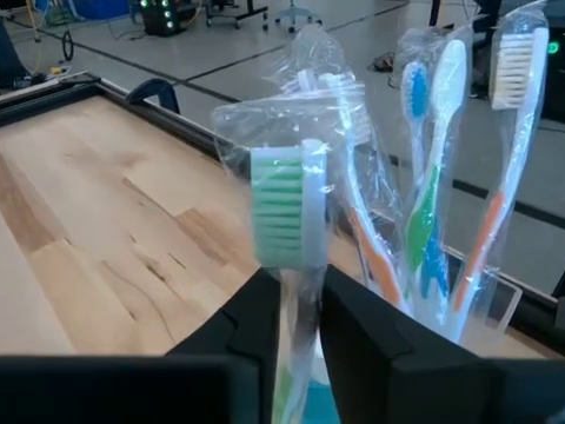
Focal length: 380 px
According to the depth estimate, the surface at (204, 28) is 15.2 feet from the camera.
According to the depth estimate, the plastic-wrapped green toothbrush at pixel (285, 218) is 0.3 feet from the camera.
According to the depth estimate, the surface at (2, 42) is 10.2 feet from the camera.
